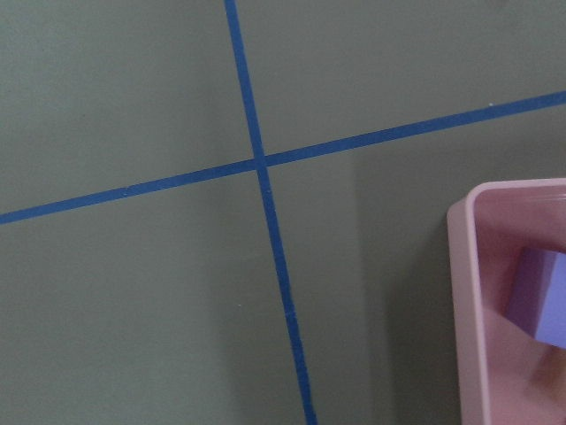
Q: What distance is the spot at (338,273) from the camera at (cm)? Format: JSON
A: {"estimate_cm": 36.6}
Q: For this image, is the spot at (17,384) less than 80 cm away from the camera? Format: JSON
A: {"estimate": true}
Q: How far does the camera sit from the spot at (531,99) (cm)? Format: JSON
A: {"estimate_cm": 33.8}
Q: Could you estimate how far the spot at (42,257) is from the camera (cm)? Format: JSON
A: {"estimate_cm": 40.6}
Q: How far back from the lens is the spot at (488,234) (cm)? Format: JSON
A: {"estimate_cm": 34.6}
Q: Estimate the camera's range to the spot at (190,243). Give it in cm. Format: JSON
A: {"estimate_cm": 38.4}
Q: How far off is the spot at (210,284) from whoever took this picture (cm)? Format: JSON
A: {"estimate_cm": 38.3}
